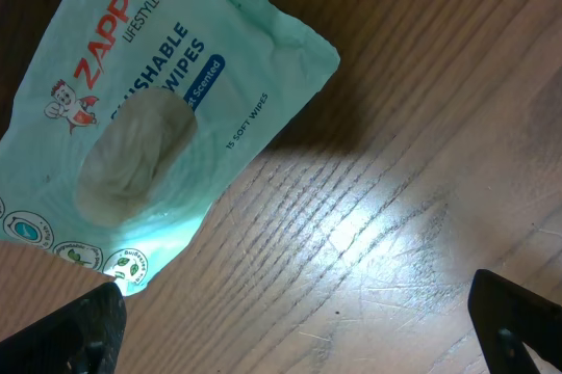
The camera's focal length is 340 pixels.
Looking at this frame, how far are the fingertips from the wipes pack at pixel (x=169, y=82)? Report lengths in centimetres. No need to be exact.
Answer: 7 centimetres
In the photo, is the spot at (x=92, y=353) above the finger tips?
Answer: no
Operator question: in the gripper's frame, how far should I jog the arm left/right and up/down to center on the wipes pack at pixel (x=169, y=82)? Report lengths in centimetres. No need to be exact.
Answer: left by 3 centimetres and up by 6 centimetres
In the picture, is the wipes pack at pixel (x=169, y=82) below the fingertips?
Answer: no
